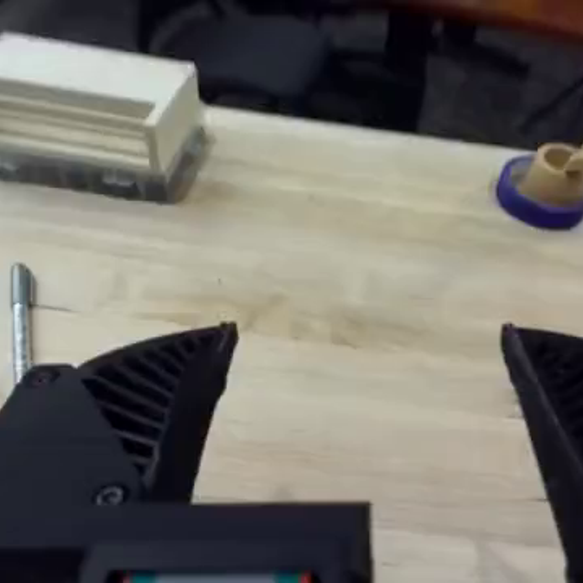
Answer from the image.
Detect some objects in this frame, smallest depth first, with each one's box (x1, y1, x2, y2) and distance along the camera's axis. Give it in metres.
1. silver pen: [11, 264, 36, 384]; 0.457 m
2. black office chair: [136, 0, 330, 112]; 1.653 m

